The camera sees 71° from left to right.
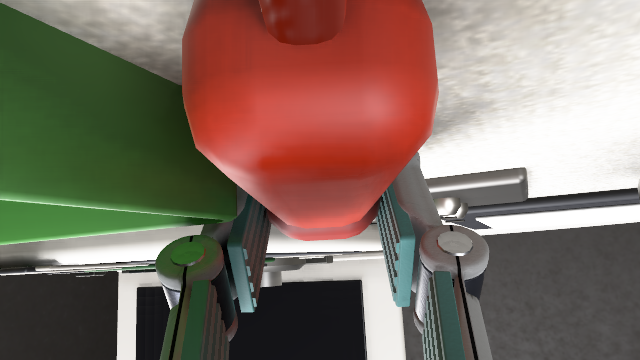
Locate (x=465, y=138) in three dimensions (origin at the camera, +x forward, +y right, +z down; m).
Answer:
(0.141, 0.045, -0.013)

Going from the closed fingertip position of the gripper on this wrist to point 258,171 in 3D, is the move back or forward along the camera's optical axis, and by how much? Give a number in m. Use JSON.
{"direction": "back", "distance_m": 0.087}

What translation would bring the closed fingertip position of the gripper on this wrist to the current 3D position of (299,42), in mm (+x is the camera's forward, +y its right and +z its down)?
(-93, -3, -21)

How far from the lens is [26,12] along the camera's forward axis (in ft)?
0.199

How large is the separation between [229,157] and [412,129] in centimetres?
1.9

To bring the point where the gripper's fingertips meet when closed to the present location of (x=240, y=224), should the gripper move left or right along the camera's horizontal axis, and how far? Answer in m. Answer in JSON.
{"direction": "left", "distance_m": 0.020}

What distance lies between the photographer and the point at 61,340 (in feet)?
9.615

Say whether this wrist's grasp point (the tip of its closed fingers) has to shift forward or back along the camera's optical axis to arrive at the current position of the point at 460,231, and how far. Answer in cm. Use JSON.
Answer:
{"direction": "back", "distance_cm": 3.2}

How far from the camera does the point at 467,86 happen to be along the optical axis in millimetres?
97

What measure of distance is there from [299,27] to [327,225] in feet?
0.268

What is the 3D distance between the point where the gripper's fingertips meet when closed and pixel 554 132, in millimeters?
75

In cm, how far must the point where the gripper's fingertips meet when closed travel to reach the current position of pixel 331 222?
2.8

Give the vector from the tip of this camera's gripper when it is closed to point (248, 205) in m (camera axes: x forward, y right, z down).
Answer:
(-0.018, -0.019, -0.002)

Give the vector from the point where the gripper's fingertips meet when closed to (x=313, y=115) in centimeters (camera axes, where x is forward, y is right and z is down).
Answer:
(-9.2, -0.1, -1.4)

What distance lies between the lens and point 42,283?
2863mm

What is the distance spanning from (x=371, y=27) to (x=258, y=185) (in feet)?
0.072

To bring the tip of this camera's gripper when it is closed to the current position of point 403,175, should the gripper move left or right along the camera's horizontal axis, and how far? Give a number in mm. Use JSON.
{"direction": "right", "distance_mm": 22}

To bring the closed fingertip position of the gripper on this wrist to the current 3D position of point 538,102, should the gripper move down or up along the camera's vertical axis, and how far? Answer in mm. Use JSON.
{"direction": "up", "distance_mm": 27}

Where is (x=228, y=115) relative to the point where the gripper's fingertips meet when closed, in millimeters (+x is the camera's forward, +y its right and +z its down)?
(-91, -10, -15)

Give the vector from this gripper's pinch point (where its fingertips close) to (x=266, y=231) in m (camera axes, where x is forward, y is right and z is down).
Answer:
(0.003, -0.017, 0.008)
